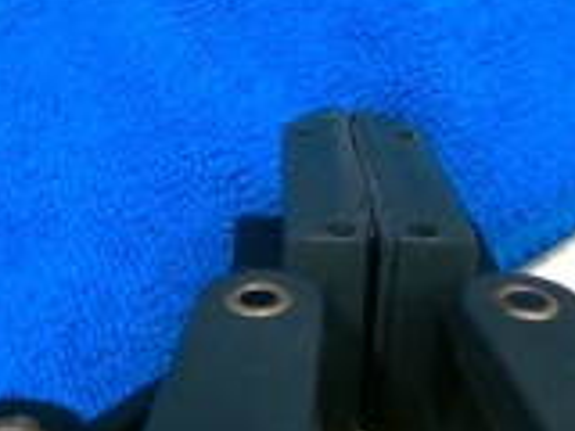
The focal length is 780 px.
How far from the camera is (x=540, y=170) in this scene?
121 millimetres

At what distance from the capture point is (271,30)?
0.462 feet

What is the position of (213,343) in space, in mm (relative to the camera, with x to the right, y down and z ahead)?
(-6, 10, 66)

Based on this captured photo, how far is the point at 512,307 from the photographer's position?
0.231ft

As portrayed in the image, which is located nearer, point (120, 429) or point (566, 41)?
point (120, 429)

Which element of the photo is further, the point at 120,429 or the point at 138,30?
the point at 138,30

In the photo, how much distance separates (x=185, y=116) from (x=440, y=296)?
6.8 centimetres

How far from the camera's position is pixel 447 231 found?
7.7 cm

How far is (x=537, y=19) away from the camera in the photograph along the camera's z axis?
13.8cm

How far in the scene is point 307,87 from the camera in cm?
13.3

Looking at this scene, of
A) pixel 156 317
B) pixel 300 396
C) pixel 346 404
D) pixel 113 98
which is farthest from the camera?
pixel 113 98

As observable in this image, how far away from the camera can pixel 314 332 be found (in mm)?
67

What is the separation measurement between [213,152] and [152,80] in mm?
20

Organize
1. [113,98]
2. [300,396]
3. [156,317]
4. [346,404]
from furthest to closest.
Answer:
[113,98] → [156,317] → [346,404] → [300,396]

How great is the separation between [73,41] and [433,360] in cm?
9.5

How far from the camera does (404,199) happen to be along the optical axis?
0.083 m

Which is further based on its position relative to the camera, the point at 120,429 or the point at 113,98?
the point at 113,98

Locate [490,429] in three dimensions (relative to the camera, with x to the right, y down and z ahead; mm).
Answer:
(18, 19, 70)

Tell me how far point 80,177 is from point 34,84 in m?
0.024

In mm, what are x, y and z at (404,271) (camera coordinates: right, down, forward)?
(11, 5, 77)

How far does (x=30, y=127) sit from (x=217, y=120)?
1.26 inches

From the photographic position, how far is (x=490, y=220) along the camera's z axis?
116 millimetres
